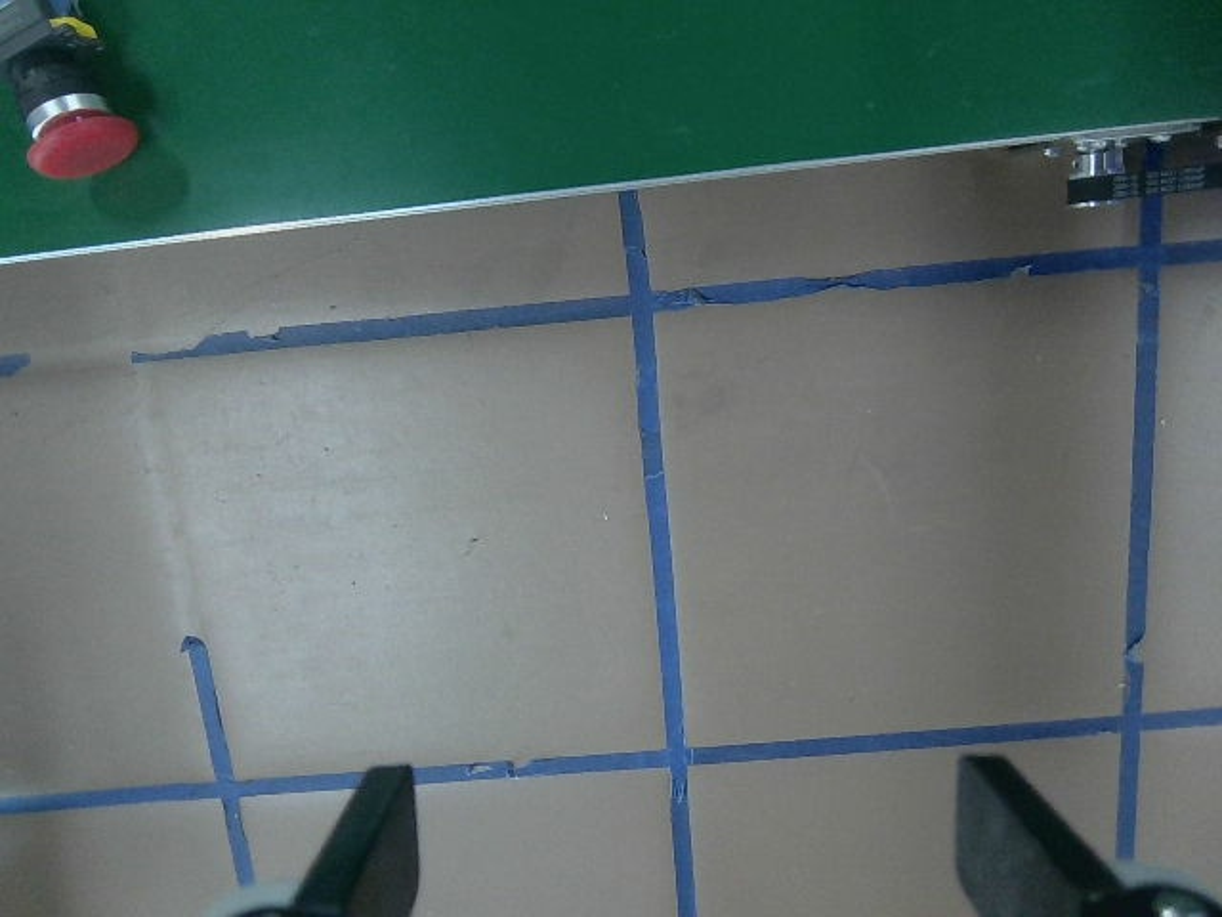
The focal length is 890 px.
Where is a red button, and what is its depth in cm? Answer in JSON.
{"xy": [83, 144], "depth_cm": 32.9}
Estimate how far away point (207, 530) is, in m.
0.451
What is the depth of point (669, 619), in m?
0.457
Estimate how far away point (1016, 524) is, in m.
0.442
